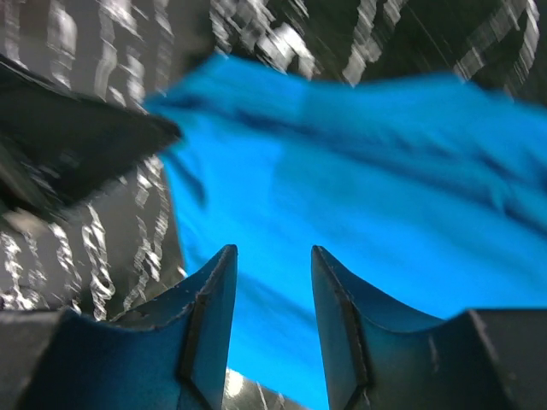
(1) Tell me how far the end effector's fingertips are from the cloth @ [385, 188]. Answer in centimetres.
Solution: Approximately 6.8 centimeters.
